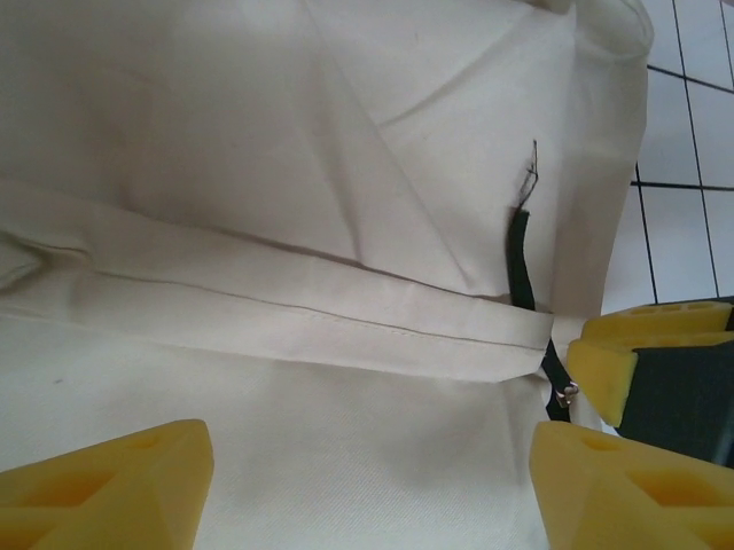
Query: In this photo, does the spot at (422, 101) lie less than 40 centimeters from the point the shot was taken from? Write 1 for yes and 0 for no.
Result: 1
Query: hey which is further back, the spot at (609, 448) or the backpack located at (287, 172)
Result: The backpack located at (287, 172) is the more distant one.
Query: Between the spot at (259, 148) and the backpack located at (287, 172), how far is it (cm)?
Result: Just about 1.3 centimeters.
